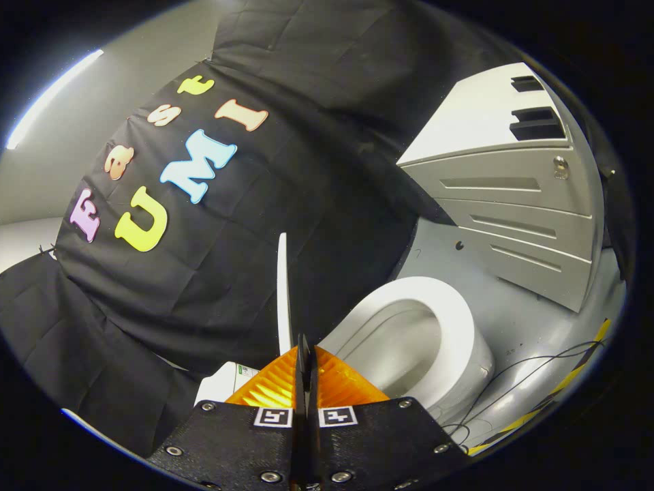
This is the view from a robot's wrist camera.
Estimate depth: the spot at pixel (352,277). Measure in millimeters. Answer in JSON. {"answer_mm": 1148}
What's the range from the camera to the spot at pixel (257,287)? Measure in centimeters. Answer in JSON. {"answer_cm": 98.6}
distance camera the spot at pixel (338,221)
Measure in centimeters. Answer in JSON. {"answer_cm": 111.9}
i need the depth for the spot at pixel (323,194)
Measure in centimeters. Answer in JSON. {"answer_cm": 110.0}
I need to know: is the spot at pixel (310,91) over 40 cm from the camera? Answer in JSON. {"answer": true}
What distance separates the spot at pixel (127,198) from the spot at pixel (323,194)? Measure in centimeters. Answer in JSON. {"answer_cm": 104.1}
